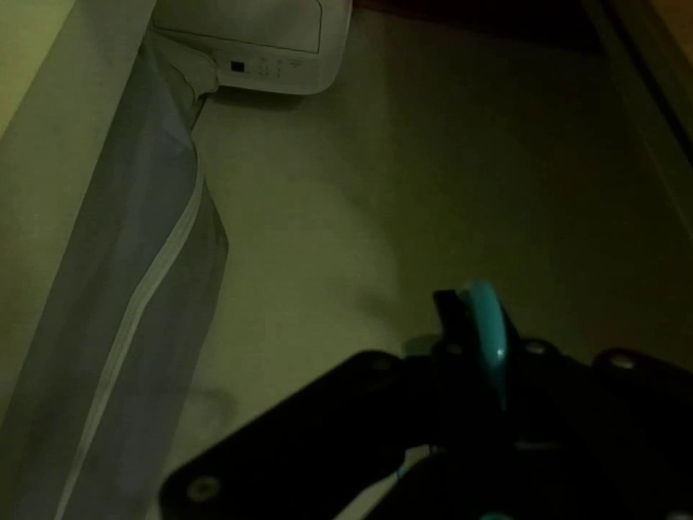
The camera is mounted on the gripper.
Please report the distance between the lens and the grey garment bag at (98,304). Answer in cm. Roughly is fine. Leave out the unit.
54
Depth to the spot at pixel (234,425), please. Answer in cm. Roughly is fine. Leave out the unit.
82
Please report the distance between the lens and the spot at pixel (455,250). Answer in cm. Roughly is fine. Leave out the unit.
109
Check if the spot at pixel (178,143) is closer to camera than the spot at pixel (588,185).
yep
